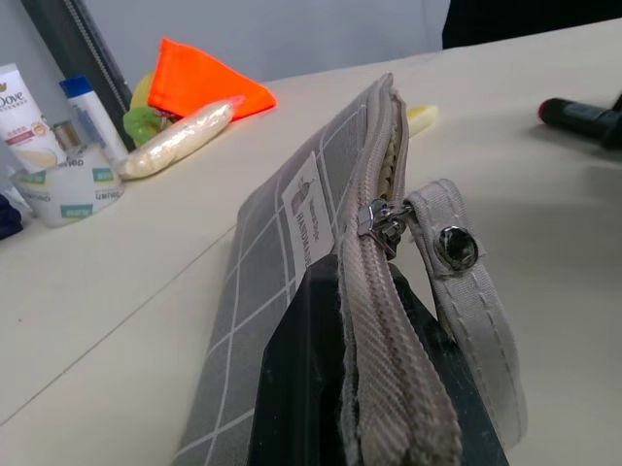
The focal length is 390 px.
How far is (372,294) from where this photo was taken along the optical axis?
0.223ft

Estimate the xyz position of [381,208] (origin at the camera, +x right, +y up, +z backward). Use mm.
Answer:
(14, 5, -78)

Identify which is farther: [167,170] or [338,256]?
[167,170]

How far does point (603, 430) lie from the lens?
0.105 m

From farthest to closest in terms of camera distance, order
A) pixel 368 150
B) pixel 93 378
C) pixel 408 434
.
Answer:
pixel 93 378
pixel 368 150
pixel 408 434

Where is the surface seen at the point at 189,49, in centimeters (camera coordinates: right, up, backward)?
(-19.4, 29.6, -61.2)

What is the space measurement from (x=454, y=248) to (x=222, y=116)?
1.717 ft

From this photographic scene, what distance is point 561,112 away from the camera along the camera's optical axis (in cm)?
26.1

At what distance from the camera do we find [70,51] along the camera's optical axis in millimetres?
750

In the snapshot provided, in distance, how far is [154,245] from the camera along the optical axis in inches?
12.00

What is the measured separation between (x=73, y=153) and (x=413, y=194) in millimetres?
467

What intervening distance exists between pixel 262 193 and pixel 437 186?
14.7 cm

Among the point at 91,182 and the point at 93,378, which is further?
the point at 91,182

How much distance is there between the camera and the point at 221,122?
53.8cm

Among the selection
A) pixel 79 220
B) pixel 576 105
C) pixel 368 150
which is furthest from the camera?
pixel 79 220

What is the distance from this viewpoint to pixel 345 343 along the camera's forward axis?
0.066 meters

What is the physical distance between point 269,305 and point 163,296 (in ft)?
0.387

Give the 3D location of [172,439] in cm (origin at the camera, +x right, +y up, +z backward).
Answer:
(-5.3, -7.9, -14.7)

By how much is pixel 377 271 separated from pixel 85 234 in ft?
1.238

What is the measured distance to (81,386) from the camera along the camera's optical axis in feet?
0.625

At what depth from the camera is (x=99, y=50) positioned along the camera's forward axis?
0.774 metres

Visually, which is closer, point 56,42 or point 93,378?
point 93,378

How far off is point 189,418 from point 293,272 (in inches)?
2.91
